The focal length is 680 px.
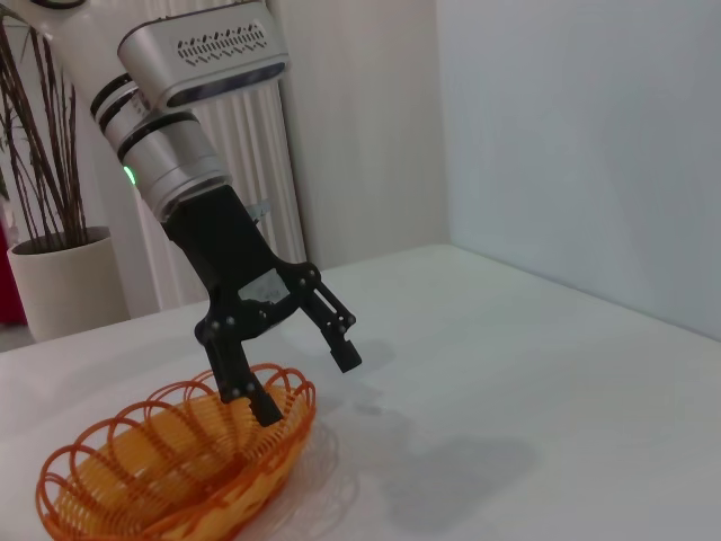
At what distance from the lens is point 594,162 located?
0.599 meters

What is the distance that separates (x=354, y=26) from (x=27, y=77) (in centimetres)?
130.3

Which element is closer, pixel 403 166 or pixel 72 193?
pixel 403 166

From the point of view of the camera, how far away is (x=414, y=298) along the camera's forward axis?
2.255 ft

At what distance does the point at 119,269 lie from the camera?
2.018 m

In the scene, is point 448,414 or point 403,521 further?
point 448,414

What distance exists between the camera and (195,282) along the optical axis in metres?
1.904

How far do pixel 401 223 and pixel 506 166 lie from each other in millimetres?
729

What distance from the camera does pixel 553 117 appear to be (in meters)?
0.636

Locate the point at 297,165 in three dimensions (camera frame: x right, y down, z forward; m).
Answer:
(-0.203, -0.310, 1.981)

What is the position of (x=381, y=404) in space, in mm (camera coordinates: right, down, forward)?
(10, 94, 487)

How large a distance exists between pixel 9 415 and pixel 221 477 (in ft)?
0.774

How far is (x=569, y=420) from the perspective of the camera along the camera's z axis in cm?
43.5

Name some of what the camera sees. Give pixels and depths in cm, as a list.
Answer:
- potted plant (56, 259): 191.3 cm
- basket (170, 462): 41.7 cm

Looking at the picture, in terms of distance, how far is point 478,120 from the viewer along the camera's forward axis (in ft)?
2.467

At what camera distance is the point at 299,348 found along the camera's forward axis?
599mm

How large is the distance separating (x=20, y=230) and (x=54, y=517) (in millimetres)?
2469

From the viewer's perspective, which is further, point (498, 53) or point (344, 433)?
point (498, 53)
